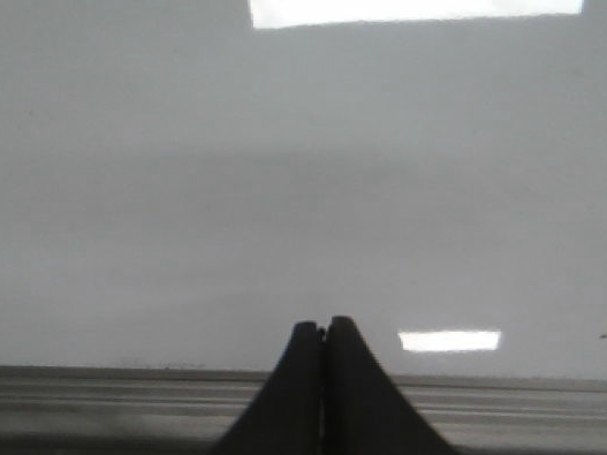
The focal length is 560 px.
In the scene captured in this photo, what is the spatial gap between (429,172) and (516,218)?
0.031m

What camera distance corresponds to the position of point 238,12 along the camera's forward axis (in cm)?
17.4

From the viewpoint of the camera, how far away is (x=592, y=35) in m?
0.168

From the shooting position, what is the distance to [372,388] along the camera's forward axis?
0.086 meters

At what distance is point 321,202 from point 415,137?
0.117 feet

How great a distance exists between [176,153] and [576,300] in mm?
131

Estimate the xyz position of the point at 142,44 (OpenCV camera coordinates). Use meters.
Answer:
(-0.050, -0.057, 0.176)

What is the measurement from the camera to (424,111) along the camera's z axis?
0.569 feet

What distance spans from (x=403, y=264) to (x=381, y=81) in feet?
0.188

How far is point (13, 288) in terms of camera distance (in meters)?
0.181

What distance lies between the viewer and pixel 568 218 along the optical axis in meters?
0.173

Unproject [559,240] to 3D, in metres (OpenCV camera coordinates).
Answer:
(0.079, 0.004, 0.172)

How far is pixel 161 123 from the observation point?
0.177 meters

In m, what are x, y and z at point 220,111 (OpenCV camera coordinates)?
(-0.026, -0.036, 0.176)

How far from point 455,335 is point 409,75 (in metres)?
0.082

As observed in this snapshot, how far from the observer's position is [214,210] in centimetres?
17.6

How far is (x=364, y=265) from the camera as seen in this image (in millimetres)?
174
